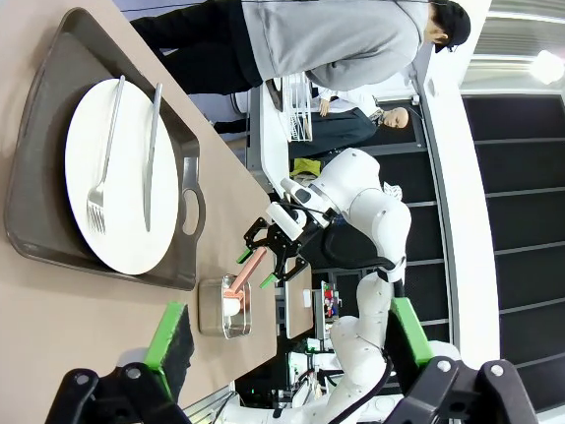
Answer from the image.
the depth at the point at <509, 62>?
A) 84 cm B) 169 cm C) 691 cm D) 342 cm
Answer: D
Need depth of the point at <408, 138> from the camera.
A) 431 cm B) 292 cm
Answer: A
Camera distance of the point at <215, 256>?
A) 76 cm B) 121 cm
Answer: A
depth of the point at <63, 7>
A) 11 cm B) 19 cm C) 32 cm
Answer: C
